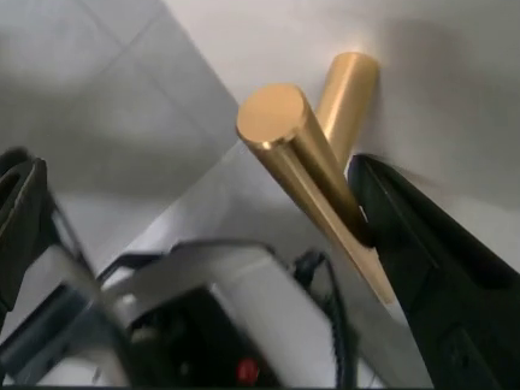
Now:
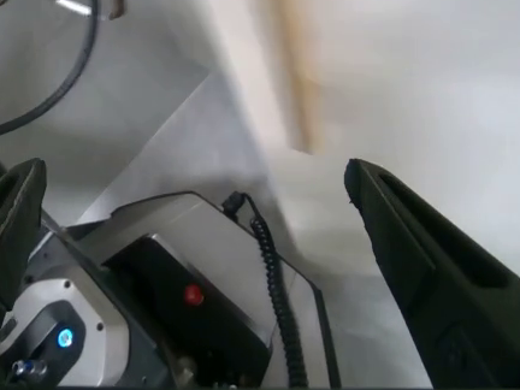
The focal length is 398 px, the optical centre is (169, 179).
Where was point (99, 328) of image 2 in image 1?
out of view
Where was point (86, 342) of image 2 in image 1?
out of view
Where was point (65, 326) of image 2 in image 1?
out of view
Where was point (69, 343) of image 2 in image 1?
out of view
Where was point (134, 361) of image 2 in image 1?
out of view
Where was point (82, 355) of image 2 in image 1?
out of view
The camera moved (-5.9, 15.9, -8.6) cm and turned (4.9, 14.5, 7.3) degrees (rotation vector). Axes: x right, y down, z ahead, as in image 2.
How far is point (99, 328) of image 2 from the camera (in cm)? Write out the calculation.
In image 1: out of view, so can't triangulate
Depth ≈ 46.3 cm
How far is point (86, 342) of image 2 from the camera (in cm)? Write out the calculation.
In image 1: out of view, so can't triangulate
Depth ≈ 46.4 cm
